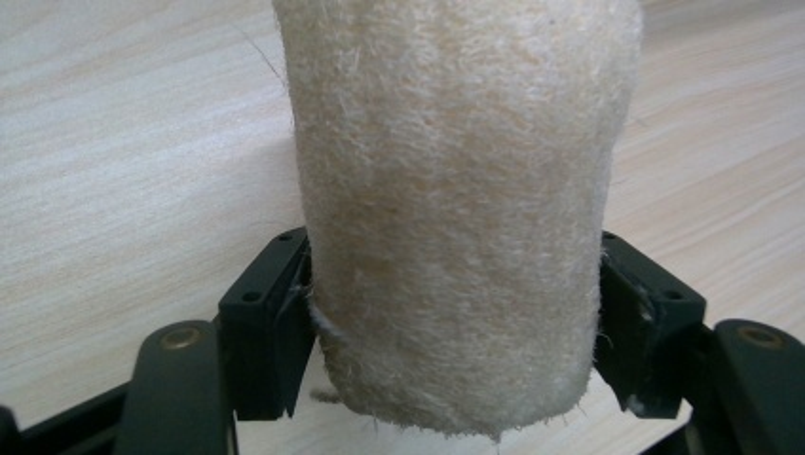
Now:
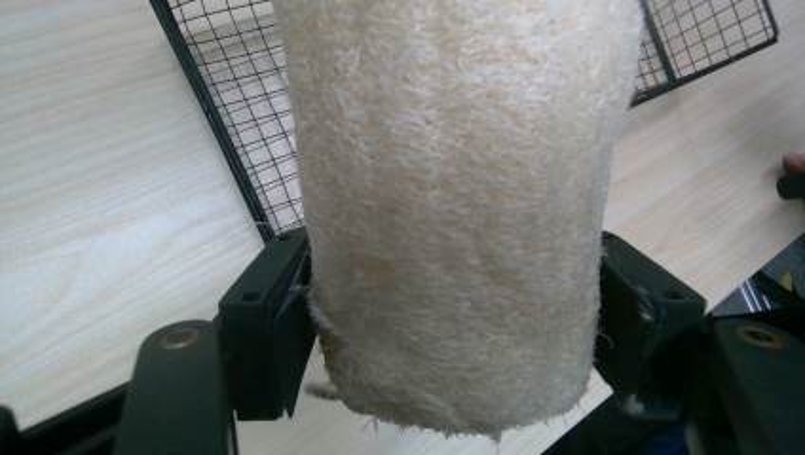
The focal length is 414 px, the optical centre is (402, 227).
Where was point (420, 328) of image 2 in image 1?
moved
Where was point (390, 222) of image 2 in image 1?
moved
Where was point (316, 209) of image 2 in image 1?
on the gripper
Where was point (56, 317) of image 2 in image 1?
[178, 21]
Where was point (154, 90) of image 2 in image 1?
out of view
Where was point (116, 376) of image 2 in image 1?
[255, 134]
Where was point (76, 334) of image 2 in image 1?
[205, 55]
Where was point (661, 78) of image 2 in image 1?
out of view
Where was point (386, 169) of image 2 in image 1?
moved
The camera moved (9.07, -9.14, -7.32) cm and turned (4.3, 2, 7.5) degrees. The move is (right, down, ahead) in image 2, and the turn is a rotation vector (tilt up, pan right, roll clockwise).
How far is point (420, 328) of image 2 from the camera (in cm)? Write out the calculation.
Same point in image 1: it moved, so can't triangulate
Depth ~ 5.5 cm
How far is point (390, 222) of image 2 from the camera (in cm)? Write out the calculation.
Same point in image 1: it moved, so can't triangulate
Depth ~ 5.0 cm
